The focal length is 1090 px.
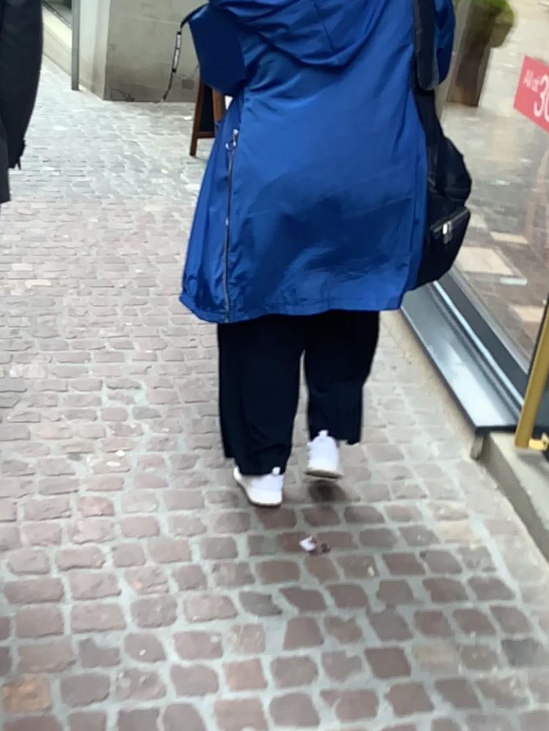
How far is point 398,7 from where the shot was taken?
7.29 ft

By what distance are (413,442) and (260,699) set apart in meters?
1.25

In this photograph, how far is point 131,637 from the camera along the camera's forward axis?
222 cm

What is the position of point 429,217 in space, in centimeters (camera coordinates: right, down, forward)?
(35, -33, 242)

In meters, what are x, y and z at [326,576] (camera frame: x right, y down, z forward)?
(0.12, 0.48, 2.48)

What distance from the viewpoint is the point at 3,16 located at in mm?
2096

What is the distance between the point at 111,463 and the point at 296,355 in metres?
0.62

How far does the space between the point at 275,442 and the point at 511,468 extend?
673 millimetres

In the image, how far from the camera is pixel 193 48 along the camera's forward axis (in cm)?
237

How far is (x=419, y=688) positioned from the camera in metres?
2.12

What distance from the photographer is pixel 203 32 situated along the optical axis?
7.71 feet

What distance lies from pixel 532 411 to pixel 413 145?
0.96 meters

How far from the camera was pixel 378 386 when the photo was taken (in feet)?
11.7

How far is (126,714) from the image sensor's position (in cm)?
201

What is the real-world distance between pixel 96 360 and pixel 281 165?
143cm

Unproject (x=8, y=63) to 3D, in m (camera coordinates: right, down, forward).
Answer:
(-0.51, -0.58, 2.14)

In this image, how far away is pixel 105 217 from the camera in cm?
491
